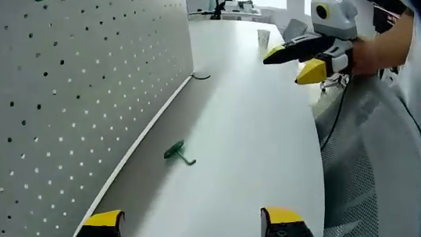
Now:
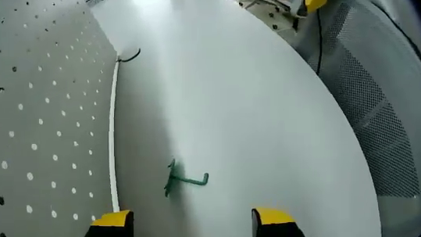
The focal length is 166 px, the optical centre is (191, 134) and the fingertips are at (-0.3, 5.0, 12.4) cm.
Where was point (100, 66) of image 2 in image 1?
[176, 70]
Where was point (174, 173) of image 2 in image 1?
[179, 149]
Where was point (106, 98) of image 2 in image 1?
[165, 98]
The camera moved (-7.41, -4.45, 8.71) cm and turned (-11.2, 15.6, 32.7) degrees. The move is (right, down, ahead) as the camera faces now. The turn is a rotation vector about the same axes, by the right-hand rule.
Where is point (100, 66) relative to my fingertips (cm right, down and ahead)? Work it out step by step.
In image 1: (176, 70)
Lens distortion: too large to triangulate
Estimated depth ≈ 24.5 cm
Right of the camera ≈ -16.3 cm
Down from the camera ≈ -12.2 cm
From the fingertips = (right, down, depth) - fingertips = (-16.3, -12.2, 24.5) - (-0.3, 5.0, 12.4) = (-16.0, -17.2, 12.1) cm
Is that point where the fingertips would close? no
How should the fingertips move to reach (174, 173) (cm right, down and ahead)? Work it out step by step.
In image 1: (179, 149)
Lens distortion: small
With the camera's turn undone = (179, 149) rotated by (11.2, -15.6, -32.7) degrees = (135, 135)
Disparity in x = 135 - 174 = -39 px
Pixels from centre = 135 - 191 = -56 px
Depth = (focal length * move right - pixels from centre * move ahead) / disparity = (166 * (-7.41) - (-56) * 8.71) / (-39) = (-1230.06 - (-487.76)) / (-39) = -742.3 / (-39) = 19.0 cm
Right of the camera = (x - centre x) * depth / focal length = (174 - 191) * 19.0 / 166 = -1.9 cm
Down from the camera = (y - centre y) * depth / focal length = (173 - 134) * 19.0 / 166 = 4.5 cm
From the fingertips = (right, down, depth) - fingertips = (-1.9, 4.5, 19.0) - (-0.3, 5.0, 12.4) = (-1.6, -0.5, 6.6) cm
Is that point where the fingertips would close? no
